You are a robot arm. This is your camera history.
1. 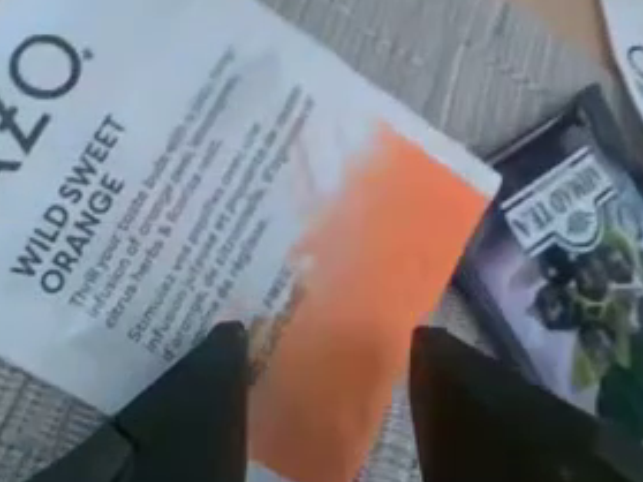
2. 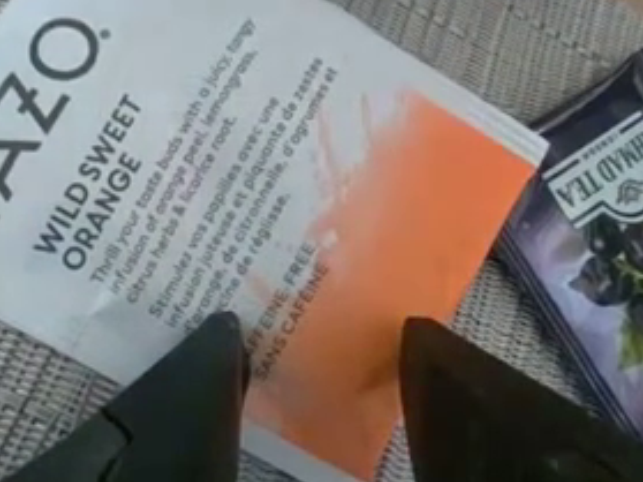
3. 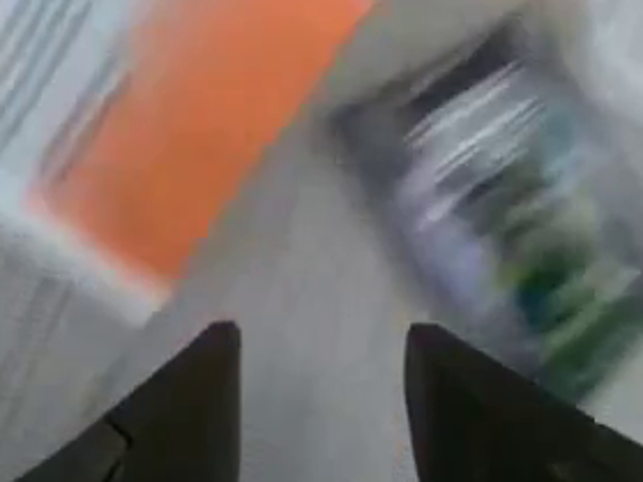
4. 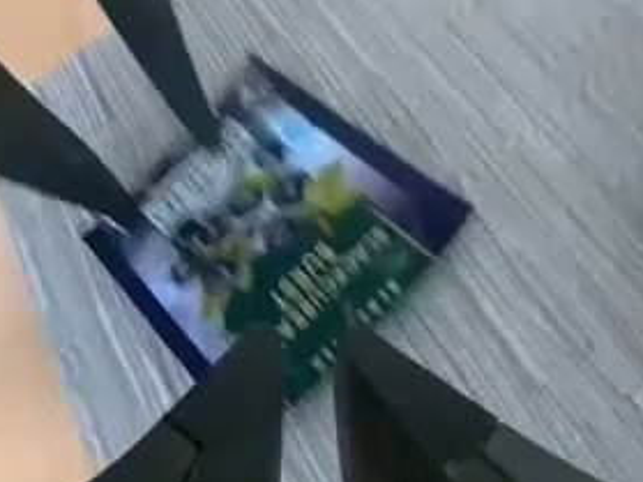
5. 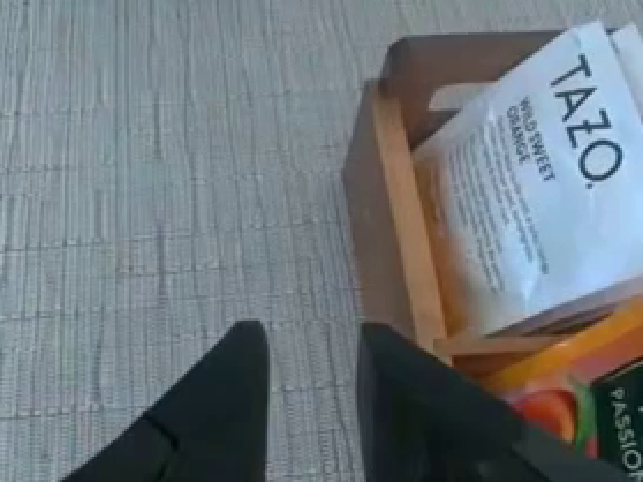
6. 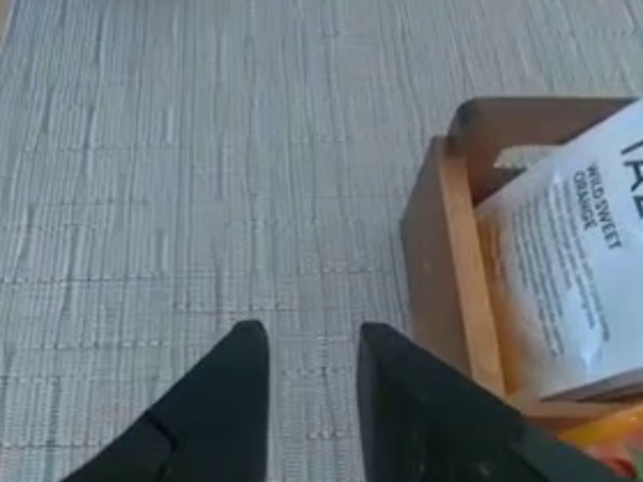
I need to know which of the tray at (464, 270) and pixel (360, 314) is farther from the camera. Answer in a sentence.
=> Pixel (360, 314) is more distant.
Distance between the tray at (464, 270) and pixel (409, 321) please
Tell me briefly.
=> Around 4.9 cm, point to point.
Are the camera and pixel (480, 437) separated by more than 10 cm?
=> No.
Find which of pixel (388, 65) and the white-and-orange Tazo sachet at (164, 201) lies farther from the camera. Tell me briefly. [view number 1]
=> Probably pixel (388, 65).
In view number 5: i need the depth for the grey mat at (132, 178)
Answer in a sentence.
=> I'd estimate 24.7 cm.
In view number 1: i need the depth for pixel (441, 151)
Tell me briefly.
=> About 13.9 cm from the camera.
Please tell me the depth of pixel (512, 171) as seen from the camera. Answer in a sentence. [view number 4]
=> Pixel (512, 171) sits about 16.1 cm away.
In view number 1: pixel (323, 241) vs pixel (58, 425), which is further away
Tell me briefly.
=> Pixel (323, 241), by depth.
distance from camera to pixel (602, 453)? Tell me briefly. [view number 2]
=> Looks like 7.1 cm.
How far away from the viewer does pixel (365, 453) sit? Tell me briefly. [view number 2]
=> Around 11.8 cm.
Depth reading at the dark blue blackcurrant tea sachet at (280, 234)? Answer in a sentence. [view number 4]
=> Its depth is about 17.3 cm.
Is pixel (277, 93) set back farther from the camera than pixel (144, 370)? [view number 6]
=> Yes.
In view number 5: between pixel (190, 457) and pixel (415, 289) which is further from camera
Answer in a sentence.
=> Pixel (415, 289), it's more distant.
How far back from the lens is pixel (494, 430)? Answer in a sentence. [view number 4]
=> It's roughly 7.5 cm from the lens.
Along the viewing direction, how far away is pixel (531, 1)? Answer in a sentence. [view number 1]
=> I'd say 16.9 cm.
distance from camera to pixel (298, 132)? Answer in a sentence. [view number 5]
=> Pixel (298, 132) sits about 26.3 cm away.
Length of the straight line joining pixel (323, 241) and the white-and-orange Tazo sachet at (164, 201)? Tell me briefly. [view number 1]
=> Roughly 2.6 cm in a straight line.
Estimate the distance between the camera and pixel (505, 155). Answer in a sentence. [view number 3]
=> I'd estimate 16.8 cm.
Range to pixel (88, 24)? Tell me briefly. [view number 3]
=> Roughly 12.3 cm.
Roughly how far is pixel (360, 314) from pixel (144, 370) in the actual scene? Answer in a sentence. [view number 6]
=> I'd say 7.0 cm.
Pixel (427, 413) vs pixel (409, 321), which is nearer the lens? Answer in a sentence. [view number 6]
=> Pixel (427, 413) sits closer.
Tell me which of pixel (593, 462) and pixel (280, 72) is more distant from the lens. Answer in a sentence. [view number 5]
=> The farther one is pixel (280, 72).
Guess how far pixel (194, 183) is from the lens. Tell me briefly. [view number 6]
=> Looks like 26.3 cm.
